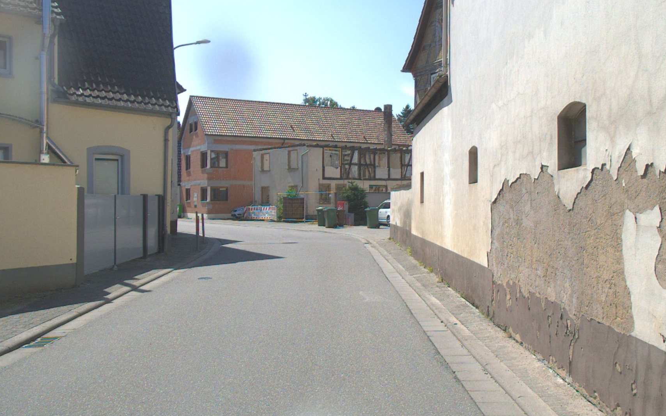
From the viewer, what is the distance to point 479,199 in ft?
27.9

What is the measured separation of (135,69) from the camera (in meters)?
18.6

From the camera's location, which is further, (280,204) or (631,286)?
(280,204)

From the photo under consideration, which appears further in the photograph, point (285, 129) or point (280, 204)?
point (285, 129)

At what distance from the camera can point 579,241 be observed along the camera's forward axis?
16.1ft

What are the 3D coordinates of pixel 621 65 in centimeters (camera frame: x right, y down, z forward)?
(189, -89, 410)

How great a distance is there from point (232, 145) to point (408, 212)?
3805 centimetres

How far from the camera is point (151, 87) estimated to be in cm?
1838

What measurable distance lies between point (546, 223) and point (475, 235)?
10.4ft

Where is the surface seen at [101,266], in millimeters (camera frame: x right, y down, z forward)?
(-4804, 1160, 13220)

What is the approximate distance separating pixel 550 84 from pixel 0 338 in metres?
6.56

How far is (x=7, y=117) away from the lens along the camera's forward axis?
1490 centimetres

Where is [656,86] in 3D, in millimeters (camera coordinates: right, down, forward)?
(1893, -675, 3655)

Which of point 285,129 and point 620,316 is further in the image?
point 285,129

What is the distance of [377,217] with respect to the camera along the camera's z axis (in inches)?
1364

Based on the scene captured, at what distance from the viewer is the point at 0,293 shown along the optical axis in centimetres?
1031

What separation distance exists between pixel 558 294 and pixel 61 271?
8.93 metres

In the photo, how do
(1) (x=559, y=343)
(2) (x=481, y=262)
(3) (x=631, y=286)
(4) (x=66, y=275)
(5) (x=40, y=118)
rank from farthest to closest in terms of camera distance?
1. (5) (x=40, y=118)
2. (4) (x=66, y=275)
3. (2) (x=481, y=262)
4. (1) (x=559, y=343)
5. (3) (x=631, y=286)

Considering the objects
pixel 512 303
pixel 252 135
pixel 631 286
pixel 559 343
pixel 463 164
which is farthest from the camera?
pixel 252 135

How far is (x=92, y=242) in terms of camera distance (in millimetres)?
12729

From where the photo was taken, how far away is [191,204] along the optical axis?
58.8 metres

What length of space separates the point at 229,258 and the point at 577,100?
13085 mm

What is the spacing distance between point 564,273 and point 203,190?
52.7m
